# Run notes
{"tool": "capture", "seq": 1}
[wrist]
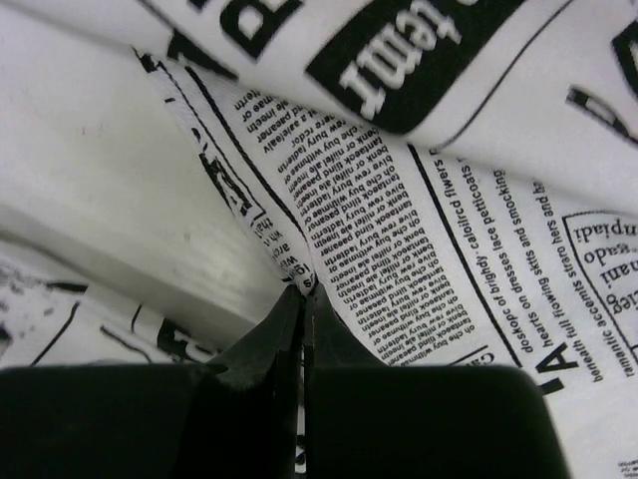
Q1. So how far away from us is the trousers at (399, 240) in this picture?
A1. 133 mm

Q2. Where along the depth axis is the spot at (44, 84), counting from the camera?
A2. 124 mm

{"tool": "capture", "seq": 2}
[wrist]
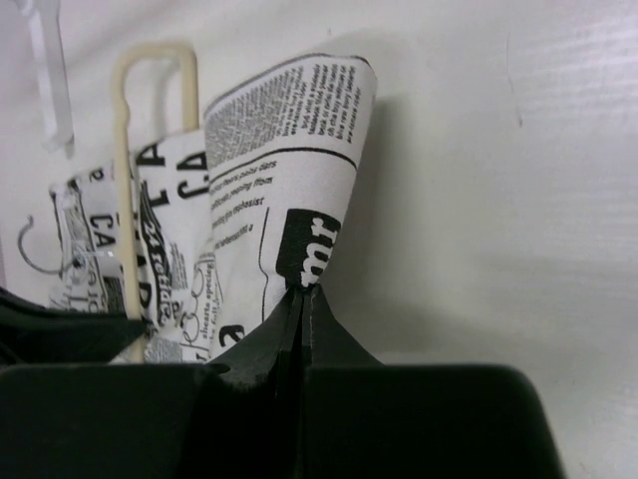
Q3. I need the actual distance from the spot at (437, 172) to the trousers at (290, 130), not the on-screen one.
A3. 86 mm

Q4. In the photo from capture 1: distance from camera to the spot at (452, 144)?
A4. 116 mm

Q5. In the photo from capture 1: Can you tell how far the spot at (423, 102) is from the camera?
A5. 110 mm

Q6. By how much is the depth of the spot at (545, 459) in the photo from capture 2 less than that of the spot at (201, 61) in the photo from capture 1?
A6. 88 mm

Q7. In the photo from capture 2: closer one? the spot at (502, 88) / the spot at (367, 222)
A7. The spot at (502, 88)

